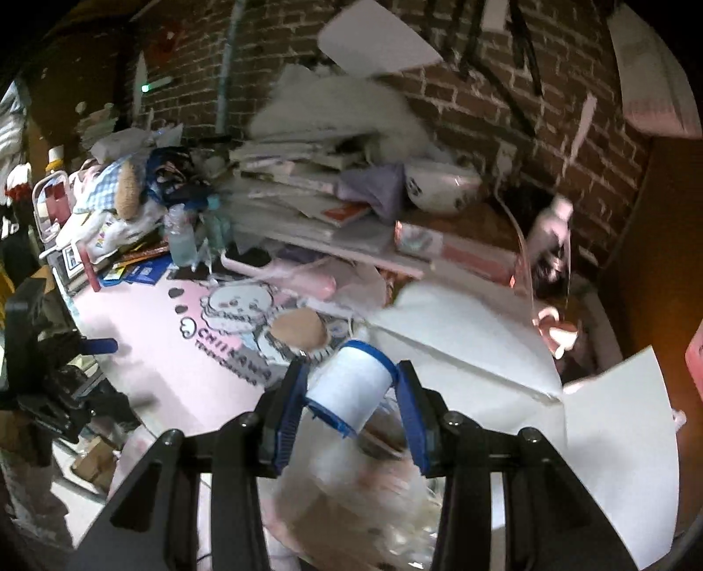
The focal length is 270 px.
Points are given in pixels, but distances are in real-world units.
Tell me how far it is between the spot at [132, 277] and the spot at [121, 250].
About 0.066 meters, straight-line.
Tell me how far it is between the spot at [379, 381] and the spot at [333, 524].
About 0.171 meters, straight-line.
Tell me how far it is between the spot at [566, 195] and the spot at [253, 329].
About 0.686 meters, straight-line.
